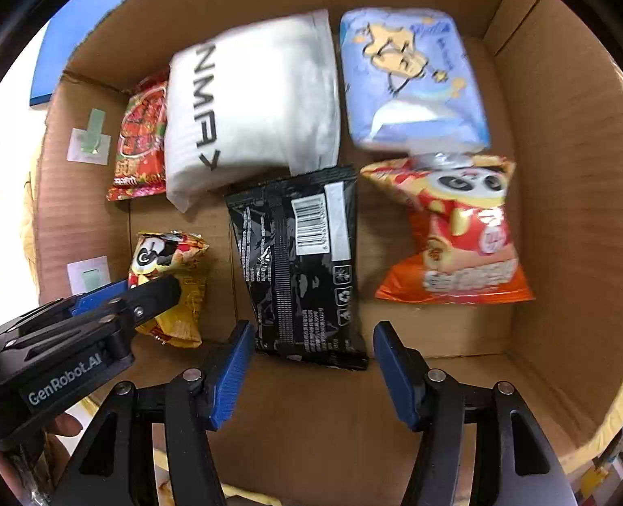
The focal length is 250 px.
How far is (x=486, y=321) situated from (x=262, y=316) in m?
0.146

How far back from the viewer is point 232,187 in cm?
14.4

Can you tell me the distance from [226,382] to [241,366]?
18mm

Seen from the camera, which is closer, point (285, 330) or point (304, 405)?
point (304, 405)

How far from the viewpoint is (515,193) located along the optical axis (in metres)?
0.109

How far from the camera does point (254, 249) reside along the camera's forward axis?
0.465ft

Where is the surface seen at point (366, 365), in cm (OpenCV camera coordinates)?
(3.6, 7.4, 14.7)

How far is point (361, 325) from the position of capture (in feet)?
0.474

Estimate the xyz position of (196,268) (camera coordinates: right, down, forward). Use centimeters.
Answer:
(-7.5, 0.9, 14.9)

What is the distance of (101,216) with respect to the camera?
137 millimetres

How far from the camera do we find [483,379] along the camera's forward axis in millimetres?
114

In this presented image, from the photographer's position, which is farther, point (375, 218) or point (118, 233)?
point (118, 233)

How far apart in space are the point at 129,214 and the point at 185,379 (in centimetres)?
16.7

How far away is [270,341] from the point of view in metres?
0.150

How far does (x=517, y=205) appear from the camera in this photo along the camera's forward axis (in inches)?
4.33

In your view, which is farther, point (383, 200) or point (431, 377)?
point (383, 200)

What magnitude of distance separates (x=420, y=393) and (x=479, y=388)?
0.084 ft
